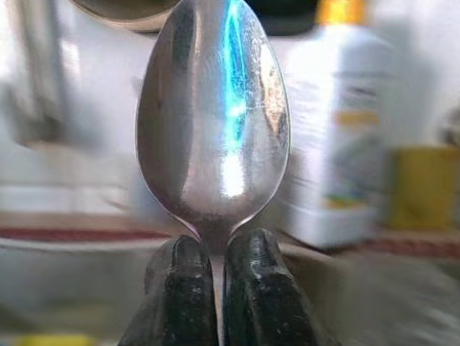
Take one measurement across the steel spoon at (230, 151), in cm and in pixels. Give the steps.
Actual size ≈ 4.2 cm
Edge pixels: (137, 151), (287, 151)
Apparent size = 287 - 137 = 150 px
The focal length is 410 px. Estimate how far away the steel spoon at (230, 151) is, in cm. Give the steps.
Depth = focal length × actual size / apparent size = 410 × 4.2 / 150 = 11.5 cm
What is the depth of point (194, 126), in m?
0.116
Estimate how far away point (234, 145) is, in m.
0.115
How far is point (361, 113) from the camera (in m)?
0.373
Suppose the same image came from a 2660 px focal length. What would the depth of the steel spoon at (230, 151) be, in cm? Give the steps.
Depth = focal length × actual size / apparent size = 2660 × 4.2 / 150 = 74.5 cm
